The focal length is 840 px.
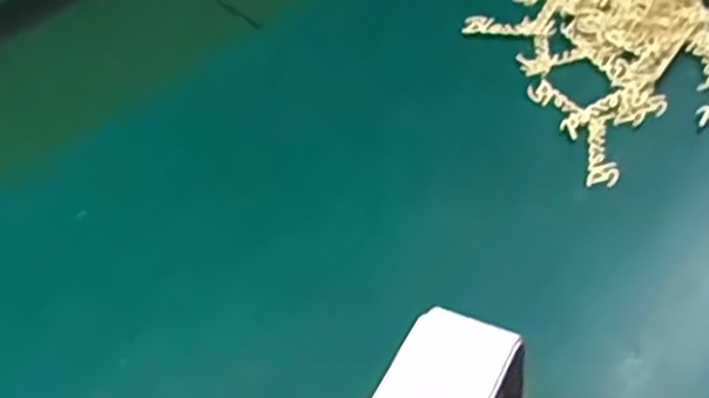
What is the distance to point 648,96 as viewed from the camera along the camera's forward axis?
538 millimetres

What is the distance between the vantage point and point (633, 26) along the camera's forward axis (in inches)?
22.76

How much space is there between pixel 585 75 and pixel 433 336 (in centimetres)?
29.4

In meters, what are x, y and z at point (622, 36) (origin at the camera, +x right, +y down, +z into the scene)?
(0.189, -0.114, 0.575)

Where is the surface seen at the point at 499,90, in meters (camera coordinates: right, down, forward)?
(0.099, -0.074, 0.564)

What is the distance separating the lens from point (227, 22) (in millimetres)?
658

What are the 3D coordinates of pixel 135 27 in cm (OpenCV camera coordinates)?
(-16.4, -13.0, 64.8)

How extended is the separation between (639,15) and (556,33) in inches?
2.36

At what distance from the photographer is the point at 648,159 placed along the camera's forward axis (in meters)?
0.506

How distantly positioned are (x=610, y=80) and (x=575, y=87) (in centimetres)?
2.6

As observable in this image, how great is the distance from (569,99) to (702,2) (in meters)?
0.150

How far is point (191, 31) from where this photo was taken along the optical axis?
636mm

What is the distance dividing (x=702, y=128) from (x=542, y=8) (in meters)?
0.159

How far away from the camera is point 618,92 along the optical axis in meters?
0.541

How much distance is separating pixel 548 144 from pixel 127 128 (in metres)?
0.307

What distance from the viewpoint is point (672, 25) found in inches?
22.65

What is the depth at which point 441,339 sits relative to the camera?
1.084 ft

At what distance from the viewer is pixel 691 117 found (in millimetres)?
527
